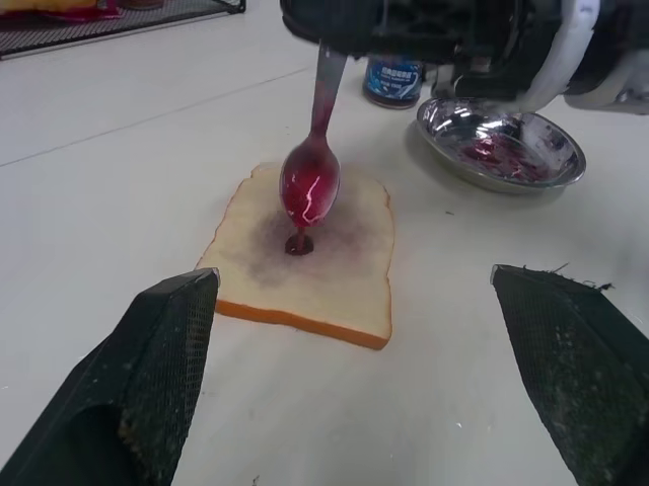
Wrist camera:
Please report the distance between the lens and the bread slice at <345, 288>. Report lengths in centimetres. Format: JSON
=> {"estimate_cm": 21.8}
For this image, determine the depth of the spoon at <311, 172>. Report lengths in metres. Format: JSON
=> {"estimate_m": 0.189}
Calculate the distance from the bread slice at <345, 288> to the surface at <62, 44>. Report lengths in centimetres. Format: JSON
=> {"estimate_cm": 38.7}
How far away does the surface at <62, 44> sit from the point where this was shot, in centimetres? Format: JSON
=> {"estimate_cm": 38.8}
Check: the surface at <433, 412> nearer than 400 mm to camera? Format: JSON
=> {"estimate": true}
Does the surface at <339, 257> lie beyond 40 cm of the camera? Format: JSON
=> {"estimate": false}
